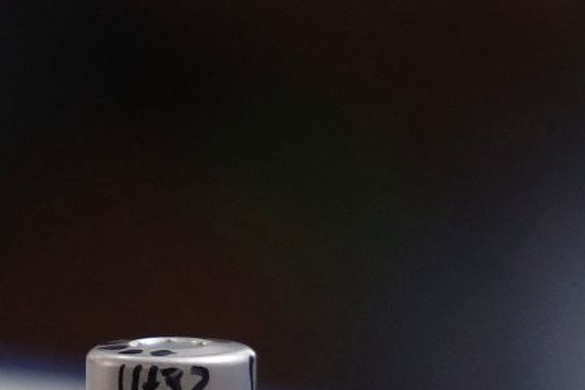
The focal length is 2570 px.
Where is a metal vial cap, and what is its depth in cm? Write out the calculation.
Pixel: (170, 377)
Edges: (86, 377), (254, 375)
Span in the image = sqrt((254 - 86)^2 + (377 - 375)^2) = 168 px
Real span ≈ 1.9 cm
Distance = focal length * real span / span in the image = 2570 * 1.9 / 168 = 29.1 cm
